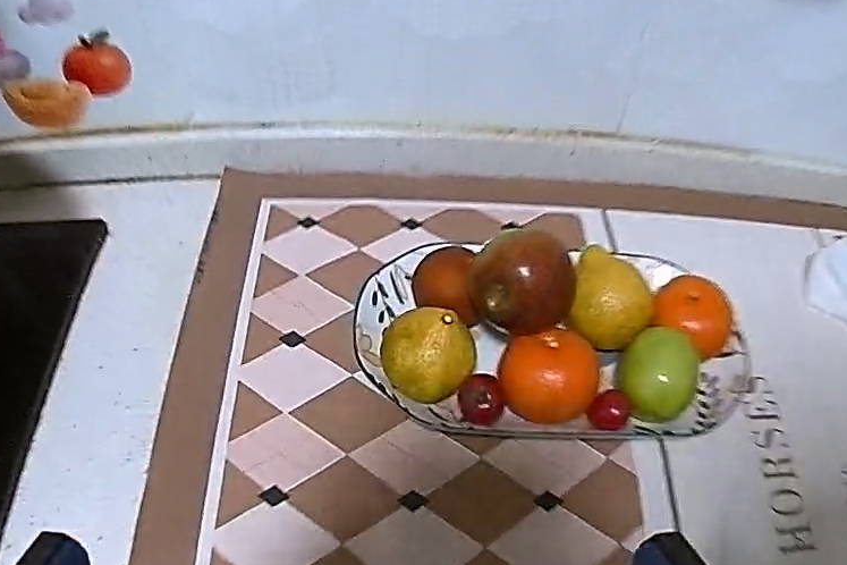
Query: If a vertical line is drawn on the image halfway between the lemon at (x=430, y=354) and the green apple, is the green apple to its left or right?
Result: Right.
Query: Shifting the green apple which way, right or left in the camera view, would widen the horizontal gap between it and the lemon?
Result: Right.
